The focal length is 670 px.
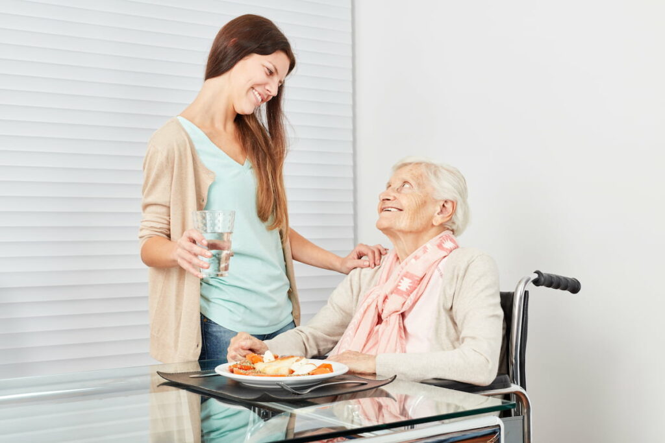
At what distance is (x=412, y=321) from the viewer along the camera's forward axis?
182 centimetres

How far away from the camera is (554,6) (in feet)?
7.32

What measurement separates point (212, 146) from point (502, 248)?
3.71 feet

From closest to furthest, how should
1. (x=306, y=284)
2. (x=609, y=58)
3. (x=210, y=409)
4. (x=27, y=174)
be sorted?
1. (x=210, y=409)
2. (x=609, y=58)
3. (x=27, y=174)
4. (x=306, y=284)

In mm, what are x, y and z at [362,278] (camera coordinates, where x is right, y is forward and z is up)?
(92, 2080, -178)

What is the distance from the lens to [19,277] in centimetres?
247

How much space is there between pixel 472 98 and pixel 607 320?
3.26 ft

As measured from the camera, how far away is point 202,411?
103 centimetres

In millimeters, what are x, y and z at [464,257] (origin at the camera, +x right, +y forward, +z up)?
(355, 1803, -98)

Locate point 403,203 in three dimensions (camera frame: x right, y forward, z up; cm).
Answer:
(21, 196, 5)

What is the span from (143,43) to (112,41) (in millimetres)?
123

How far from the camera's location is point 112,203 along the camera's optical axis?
2.65 m

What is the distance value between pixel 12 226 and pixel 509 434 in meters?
1.93

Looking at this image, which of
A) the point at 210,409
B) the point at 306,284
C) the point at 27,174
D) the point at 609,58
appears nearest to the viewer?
the point at 210,409

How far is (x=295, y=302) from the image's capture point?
2.08 meters

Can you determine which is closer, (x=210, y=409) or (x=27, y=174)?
(x=210, y=409)

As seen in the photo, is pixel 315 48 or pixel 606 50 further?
pixel 315 48

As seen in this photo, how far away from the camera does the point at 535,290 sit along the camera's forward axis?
225cm

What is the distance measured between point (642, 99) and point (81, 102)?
78.3 inches

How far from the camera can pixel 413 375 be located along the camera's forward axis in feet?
4.87

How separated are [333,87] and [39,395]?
2.24 m

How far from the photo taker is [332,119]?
3191mm

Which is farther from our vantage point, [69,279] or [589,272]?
[69,279]
